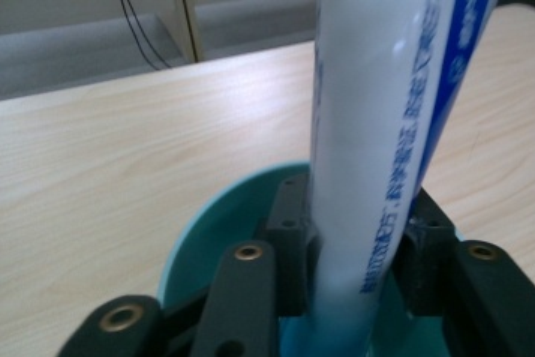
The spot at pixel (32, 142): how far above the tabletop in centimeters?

It's 0.0 centimetres up.

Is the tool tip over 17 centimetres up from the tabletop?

No

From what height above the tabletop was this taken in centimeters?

It's 18.5 centimetres up.

